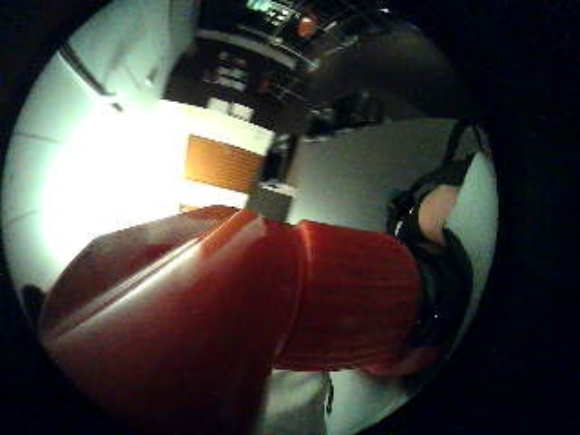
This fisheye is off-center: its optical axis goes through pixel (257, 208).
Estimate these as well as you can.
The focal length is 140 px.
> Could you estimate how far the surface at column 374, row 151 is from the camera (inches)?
13.6 inches.
